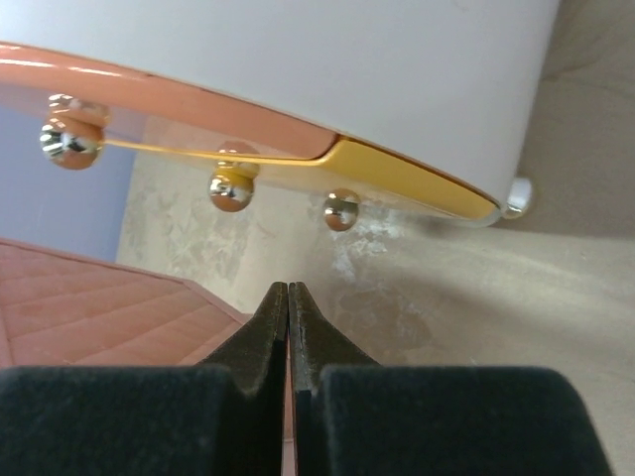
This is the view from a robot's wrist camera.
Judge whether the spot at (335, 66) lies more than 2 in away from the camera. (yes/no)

yes

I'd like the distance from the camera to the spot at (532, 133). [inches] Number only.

9.6

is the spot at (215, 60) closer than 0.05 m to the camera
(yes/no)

no

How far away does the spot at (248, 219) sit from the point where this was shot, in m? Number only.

0.438

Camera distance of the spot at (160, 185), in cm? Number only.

61.8

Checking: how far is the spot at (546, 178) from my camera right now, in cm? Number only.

23.6

